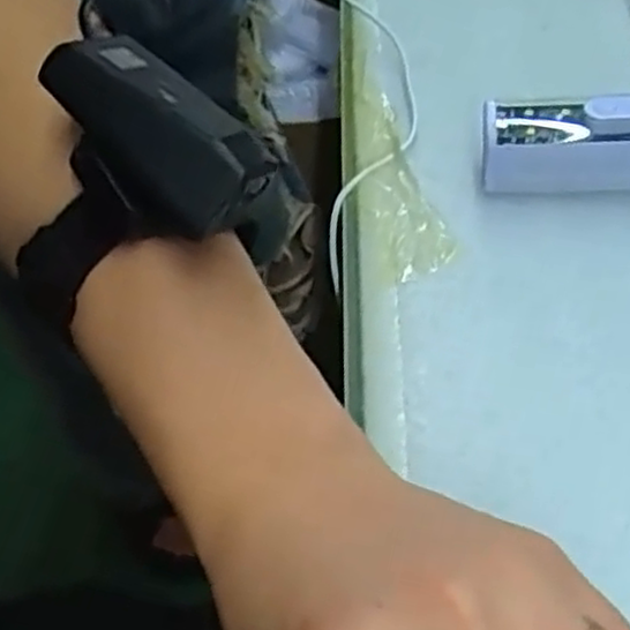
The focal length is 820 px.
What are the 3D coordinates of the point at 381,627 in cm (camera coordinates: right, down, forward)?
(1.5, 6.8, 17.9)

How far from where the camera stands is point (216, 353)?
26.0cm

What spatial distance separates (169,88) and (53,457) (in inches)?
34.01

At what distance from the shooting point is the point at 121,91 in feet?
0.801

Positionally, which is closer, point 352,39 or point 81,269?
point 81,269

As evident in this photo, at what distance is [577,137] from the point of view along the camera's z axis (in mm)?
340

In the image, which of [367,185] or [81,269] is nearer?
[81,269]

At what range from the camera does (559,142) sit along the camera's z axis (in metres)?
0.342

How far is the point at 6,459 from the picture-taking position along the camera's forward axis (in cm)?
104.3

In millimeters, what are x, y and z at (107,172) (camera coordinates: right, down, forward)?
(-60, -42, 252)

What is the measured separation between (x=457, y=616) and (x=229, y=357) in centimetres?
11.3

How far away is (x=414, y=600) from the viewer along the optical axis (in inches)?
7.24

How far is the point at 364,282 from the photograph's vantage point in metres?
0.351

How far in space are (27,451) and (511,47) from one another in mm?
724

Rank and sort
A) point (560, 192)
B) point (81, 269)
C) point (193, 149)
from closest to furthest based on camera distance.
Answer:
point (193, 149) → point (81, 269) → point (560, 192)

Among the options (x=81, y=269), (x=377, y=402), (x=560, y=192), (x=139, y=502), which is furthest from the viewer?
(x=139, y=502)

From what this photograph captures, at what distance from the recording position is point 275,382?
260mm

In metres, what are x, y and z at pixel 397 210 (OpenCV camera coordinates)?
(0.037, -0.047, 0.367)

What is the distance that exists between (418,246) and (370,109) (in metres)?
0.094

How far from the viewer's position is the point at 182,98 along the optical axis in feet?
0.811

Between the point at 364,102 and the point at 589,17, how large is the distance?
42.3cm

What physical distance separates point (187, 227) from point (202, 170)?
1.8 cm
